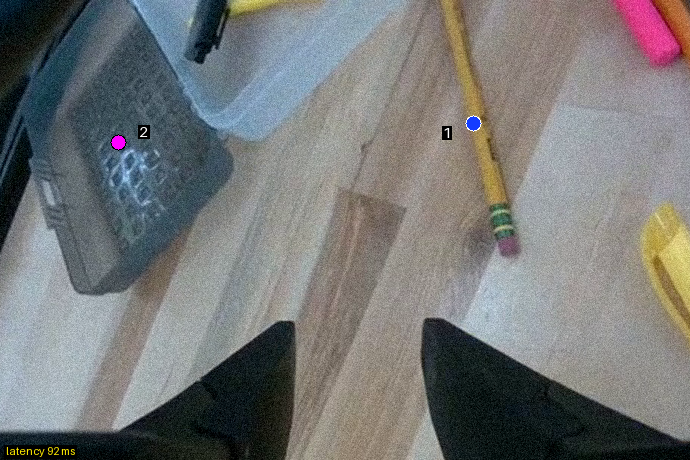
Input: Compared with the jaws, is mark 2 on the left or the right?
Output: left
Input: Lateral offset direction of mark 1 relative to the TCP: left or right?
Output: right
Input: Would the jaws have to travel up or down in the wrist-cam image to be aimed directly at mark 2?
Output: up
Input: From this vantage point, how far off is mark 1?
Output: 210 mm
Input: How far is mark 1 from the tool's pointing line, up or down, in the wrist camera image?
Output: up: 39 mm
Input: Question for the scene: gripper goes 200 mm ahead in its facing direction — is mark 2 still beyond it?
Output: yep
